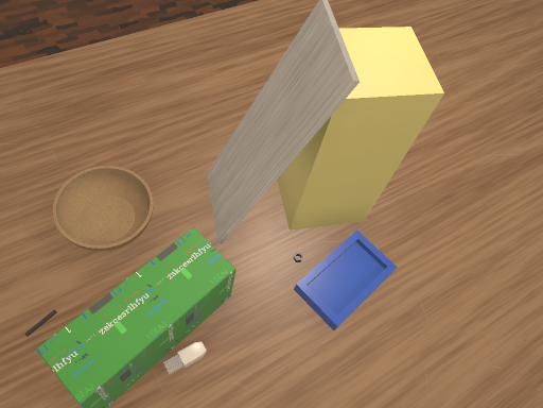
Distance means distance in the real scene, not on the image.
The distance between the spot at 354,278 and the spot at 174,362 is 0.208 metres.
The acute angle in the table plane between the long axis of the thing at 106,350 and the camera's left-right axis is 46 degrees.
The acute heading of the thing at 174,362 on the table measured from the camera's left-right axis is 32 degrees.
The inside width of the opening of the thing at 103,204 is 0.093 metres.
